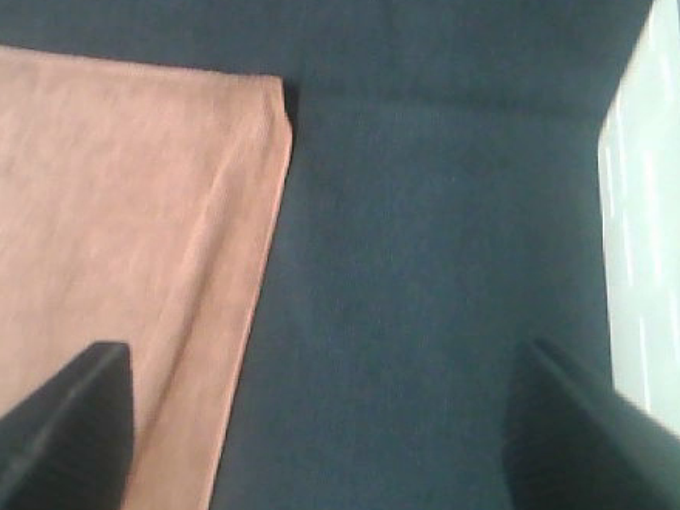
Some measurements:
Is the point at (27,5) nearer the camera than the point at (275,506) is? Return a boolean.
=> false
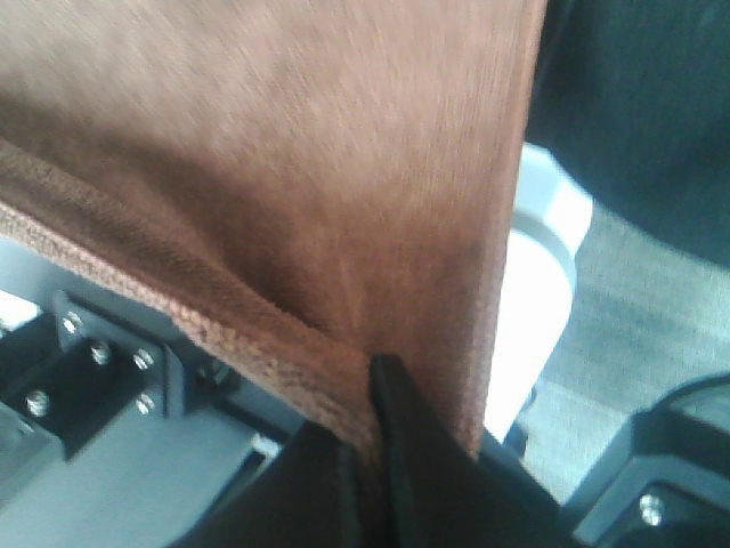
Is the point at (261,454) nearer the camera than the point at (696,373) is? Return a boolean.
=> true
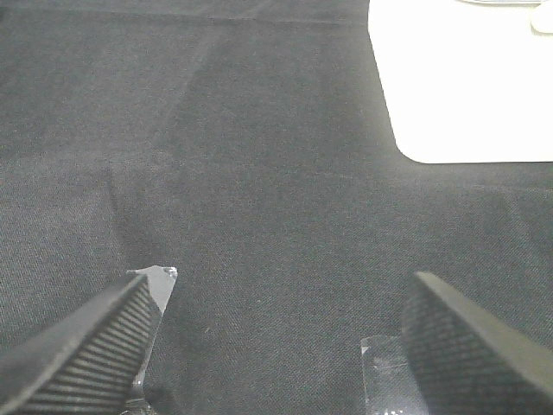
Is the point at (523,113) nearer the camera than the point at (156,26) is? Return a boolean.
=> true
